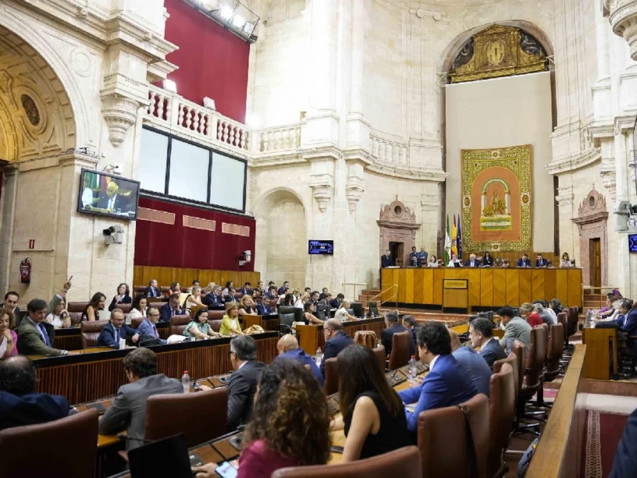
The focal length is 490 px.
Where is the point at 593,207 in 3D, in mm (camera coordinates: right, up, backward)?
(7636, 883, -13274)

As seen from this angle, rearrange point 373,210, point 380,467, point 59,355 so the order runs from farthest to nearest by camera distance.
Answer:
point 373,210
point 59,355
point 380,467

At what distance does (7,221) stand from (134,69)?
12.3 ft

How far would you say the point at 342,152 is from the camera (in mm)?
14357

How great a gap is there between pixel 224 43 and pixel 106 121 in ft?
23.5

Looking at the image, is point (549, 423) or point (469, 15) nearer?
point (549, 423)

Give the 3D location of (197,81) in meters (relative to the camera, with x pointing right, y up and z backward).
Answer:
(-3.40, 4.45, -13.95)

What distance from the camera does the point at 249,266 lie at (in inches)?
593

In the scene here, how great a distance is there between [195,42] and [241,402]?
511 inches

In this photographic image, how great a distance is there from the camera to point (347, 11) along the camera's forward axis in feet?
48.7

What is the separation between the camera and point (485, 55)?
56.1ft

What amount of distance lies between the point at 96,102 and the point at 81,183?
5.06 ft

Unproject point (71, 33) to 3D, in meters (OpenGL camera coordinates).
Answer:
(-4.15, 3.44, -8.39)

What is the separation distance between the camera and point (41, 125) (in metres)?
8.91

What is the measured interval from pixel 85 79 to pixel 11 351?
18.6ft

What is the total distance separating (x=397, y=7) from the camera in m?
17.0

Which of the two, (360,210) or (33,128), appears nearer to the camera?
(33,128)

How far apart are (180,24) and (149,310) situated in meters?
10.1

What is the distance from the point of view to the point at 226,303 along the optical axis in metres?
10.3

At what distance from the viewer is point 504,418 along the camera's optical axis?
105 inches

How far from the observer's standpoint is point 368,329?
371 inches

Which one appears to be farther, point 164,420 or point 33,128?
point 33,128

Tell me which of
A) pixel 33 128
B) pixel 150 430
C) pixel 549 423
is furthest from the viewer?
pixel 33 128
